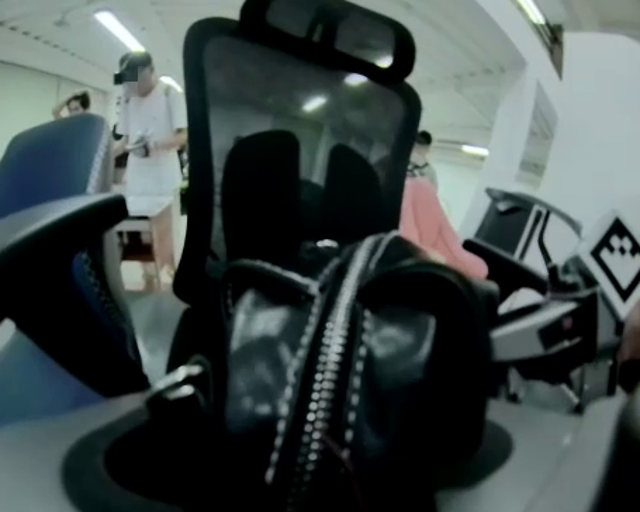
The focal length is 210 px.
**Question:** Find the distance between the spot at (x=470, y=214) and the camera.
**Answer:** about 1550 mm

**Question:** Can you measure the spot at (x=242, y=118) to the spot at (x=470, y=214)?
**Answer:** about 1826 mm

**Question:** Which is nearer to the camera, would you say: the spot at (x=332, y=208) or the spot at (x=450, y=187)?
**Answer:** the spot at (x=332, y=208)

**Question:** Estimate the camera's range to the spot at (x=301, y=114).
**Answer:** about 359 mm

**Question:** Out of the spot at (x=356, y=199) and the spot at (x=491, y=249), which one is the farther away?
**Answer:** the spot at (x=356, y=199)

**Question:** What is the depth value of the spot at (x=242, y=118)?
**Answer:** about 316 mm

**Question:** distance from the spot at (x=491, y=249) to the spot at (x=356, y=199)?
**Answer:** about 267 mm

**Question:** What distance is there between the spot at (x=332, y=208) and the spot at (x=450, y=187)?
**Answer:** about 4977 mm

